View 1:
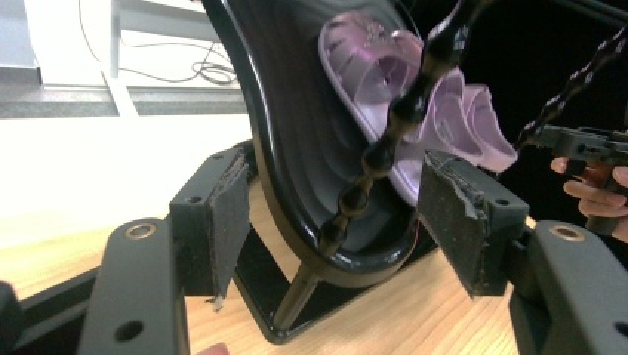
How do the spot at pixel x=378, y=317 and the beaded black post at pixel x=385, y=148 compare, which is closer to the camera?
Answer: The beaded black post at pixel x=385, y=148
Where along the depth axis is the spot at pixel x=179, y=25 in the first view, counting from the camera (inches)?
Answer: 62.0 inches
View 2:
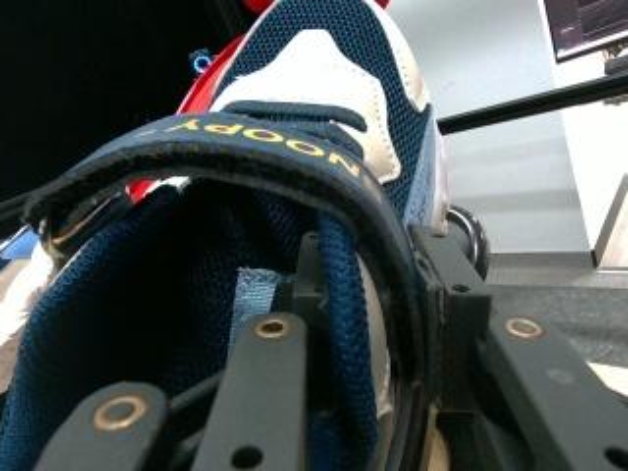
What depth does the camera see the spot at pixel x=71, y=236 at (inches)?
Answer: 3.1 inches
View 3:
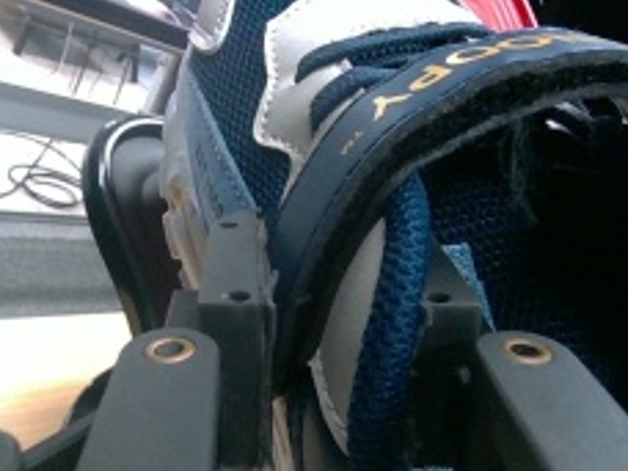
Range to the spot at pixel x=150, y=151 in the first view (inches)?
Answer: 14.1 inches
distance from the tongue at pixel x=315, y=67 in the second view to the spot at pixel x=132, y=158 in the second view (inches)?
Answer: 2.9 inches
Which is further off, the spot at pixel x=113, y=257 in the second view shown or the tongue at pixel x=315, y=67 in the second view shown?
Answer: The tongue at pixel x=315, y=67 in the second view shown
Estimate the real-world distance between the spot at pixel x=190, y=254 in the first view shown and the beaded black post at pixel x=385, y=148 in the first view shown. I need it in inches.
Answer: 4.0 inches
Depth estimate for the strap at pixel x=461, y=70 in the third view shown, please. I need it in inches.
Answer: 3.7 inches
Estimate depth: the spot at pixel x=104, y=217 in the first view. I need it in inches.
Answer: 10.9 inches
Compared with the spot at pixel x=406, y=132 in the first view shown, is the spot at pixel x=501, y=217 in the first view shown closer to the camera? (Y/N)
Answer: Y
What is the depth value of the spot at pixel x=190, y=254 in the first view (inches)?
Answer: 3.0 inches
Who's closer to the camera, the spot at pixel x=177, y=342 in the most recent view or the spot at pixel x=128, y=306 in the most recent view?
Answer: The spot at pixel x=177, y=342 in the most recent view
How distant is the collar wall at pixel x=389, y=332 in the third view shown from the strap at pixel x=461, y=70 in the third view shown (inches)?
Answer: 1.6 inches
